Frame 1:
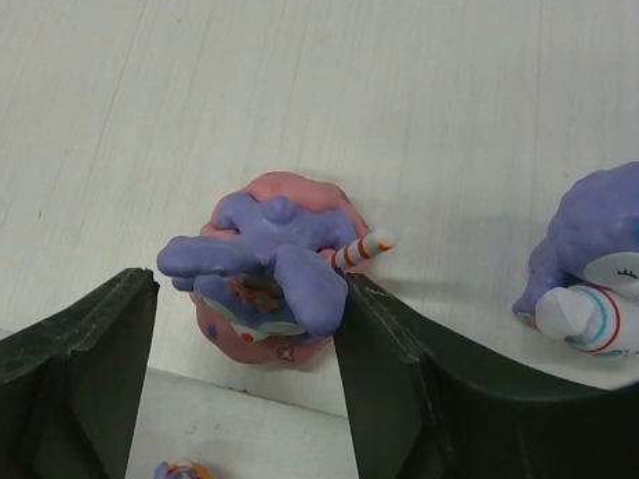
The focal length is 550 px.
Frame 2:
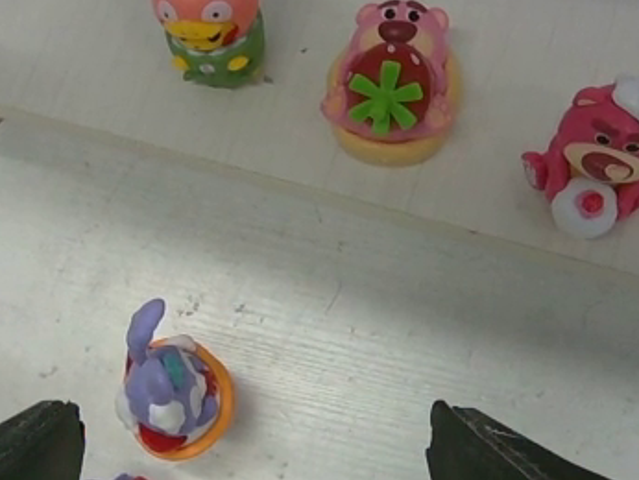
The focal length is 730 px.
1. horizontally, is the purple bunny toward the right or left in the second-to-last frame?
right
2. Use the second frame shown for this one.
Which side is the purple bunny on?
left
